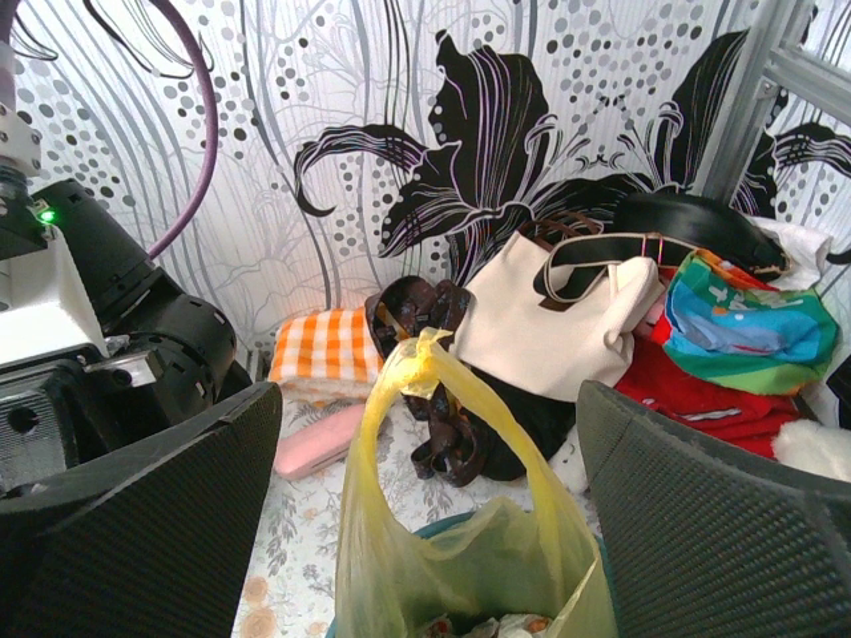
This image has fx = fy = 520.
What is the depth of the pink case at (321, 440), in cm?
71.6
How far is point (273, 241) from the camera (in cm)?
76.3
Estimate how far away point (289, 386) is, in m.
0.753
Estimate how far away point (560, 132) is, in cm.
70.4
